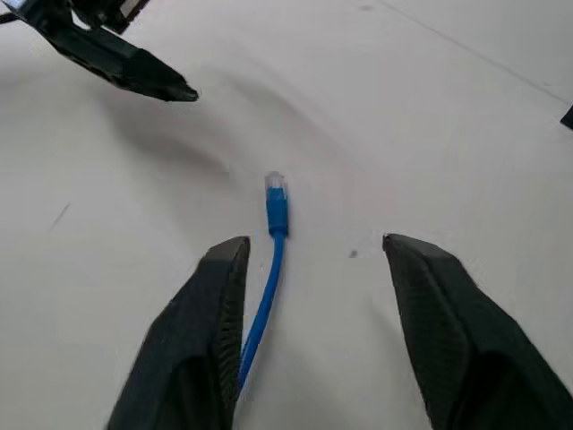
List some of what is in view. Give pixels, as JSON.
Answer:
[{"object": "cord", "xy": [273, 277]}]

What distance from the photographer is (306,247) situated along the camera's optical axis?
0.585ft

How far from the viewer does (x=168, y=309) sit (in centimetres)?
6.7

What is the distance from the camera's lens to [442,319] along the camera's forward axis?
2.59 inches

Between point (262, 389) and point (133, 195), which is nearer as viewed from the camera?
point (262, 389)

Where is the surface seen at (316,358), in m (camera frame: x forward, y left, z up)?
(0.136, -0.013, -0.056)

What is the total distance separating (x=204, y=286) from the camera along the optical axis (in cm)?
7.1

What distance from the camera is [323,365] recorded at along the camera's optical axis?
13.4cm

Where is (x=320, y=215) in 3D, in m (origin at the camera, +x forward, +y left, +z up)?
(0.191, -0.021, -0.001)

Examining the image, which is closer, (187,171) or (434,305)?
(434,305)

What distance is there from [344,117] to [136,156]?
0.461ft

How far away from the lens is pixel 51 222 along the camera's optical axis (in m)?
0.20

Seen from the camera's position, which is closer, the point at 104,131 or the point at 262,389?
the point at 262,389

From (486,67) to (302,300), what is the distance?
26.0 cm

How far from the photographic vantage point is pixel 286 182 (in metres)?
0.21

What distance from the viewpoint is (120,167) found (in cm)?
22.0

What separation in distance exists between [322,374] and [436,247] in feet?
0.24

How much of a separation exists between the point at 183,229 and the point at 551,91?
28.9 centimetres
